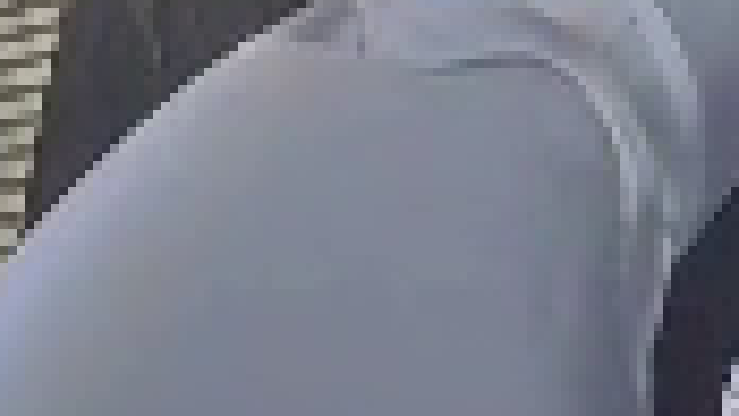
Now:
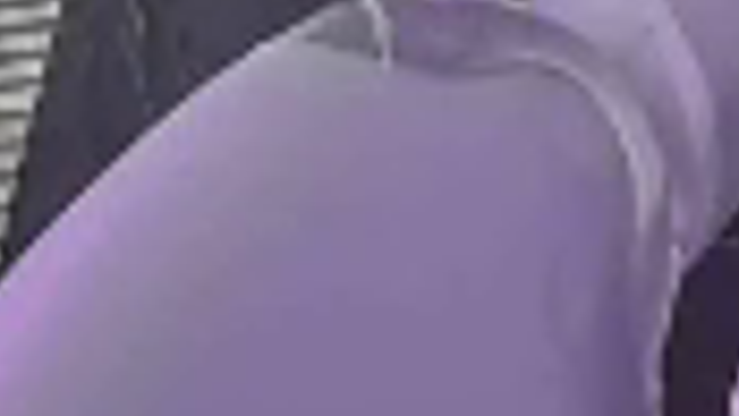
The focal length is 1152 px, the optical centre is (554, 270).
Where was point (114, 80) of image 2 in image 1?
[126, 48]
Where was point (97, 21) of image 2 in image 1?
out of view
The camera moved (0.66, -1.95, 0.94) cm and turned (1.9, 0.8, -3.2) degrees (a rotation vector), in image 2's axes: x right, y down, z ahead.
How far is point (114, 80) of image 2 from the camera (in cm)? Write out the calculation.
In image 1: (126, 48)
Lens distortion: too large to triangulate
Estimated depth ≈ 114.4 cm
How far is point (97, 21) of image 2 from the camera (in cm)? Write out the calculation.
In image 1: out of view, so can't triangulate
Estimated depth ≈ 120.3 cm
